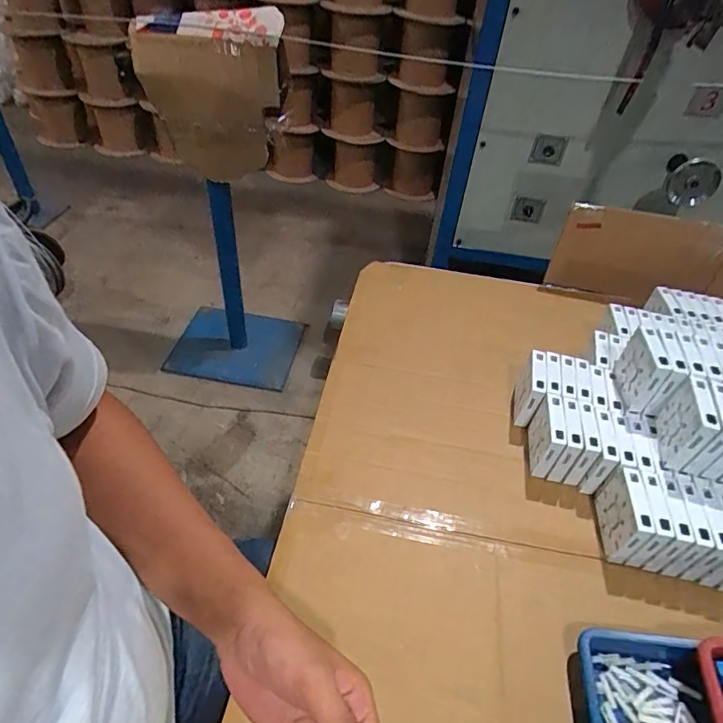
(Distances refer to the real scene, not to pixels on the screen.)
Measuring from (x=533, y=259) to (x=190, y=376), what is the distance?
1.25 m

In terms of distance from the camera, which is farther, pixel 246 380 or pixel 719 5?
pixel 246 380

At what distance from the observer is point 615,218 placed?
3.055 feet

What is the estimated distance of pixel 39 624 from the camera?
8.73 inches

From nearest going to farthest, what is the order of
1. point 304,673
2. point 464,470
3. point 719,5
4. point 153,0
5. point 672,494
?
point 304,673 → point 672,494 → point 464,470 → point 719,5 → point 153,0

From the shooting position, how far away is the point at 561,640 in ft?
1.77

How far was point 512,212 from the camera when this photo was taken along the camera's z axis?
154.6 centimetres

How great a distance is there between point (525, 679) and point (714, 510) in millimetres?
305

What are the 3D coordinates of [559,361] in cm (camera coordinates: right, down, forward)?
(30.3, 0.0, 74.0)

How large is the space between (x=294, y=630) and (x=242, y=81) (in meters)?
1.19

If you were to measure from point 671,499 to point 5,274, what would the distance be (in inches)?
26.93

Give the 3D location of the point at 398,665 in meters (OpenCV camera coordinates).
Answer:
(0.039, 0.322, 0.513)

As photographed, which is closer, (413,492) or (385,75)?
(413,492)

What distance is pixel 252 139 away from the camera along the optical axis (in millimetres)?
1222

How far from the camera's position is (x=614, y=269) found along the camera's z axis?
3.506 feet

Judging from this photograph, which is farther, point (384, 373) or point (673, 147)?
point (673, 147)

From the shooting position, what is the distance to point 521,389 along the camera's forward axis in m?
0.74

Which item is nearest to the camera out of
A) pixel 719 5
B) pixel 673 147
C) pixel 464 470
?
pixel 464 470

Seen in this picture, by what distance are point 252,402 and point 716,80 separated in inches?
60.85

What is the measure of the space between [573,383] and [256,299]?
154.6 centimetres

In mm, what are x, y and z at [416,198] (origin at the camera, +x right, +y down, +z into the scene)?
(307, -914, 2727)

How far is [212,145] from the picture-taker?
1.23 metres

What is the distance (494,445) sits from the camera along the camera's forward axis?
2.405 feet
